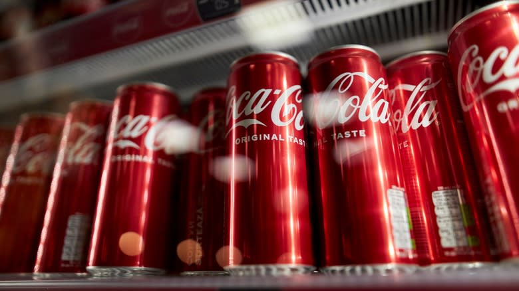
Depth to the can bottom rim near (370, 270), please. Approximately 0.255 metres
How far does the camera sit from the coca-cola can near (357, 166)? Approximately 0.276 metres
Find the real distance, not the image one, between the can bottom rim near (370, 270) and the coca-cola can near (357, 166). Approximately 0.064 metres
Camera-to-can lid near (345, 46) range? Approximately 0.306 metres
How far from the camera would you say pixel (265, 14) is? Approximately 0.357 metres
In this picture, how far from the camera is pixel (114, 178)? Approximately 0.332 metres
If you stretched a string from the can lid near (345, 46) straight to pixel (114, 178), how long would it be? Approximately 0.198 metres
What's the distance from my viewpoint to pixel (172, 13)? Approximately 0.374 metres
